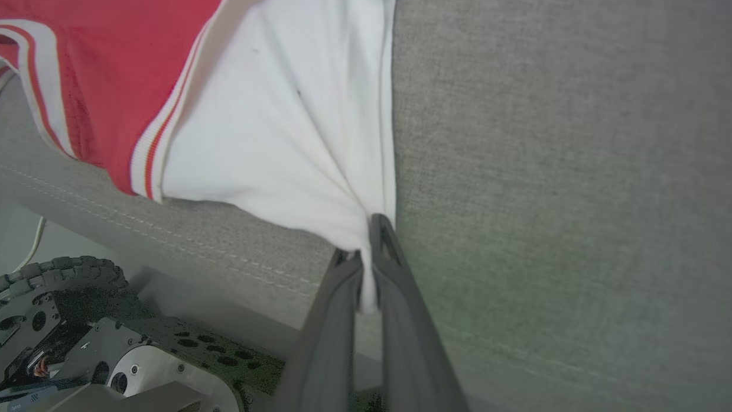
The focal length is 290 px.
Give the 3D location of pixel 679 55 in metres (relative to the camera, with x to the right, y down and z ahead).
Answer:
(0.127, -0.061, 0.109)

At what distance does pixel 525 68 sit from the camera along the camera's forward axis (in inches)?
4.84

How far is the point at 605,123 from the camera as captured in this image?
0.115 m

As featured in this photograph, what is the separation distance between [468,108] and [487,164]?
26 mm

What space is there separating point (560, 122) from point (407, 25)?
0.079 m

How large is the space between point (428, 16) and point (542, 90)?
2.35 inches

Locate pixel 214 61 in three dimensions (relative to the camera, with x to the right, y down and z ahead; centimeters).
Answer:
(-7.6, -7.2, 14.2)

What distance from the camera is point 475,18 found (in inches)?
4.95

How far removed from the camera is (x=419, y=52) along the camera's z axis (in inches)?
5.04

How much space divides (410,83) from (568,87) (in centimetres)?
6.7

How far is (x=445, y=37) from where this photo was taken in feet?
0.416

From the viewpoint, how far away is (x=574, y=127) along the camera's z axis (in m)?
0.118

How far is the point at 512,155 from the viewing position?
123 mm

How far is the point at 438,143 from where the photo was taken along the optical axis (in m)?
0.127

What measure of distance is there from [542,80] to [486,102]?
2.5cm

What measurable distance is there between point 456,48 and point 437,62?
11 millimetres

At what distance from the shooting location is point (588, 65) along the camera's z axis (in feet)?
0.385

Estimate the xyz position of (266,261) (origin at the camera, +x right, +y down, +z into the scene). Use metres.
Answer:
(-0.051, 0.028, 0.147)
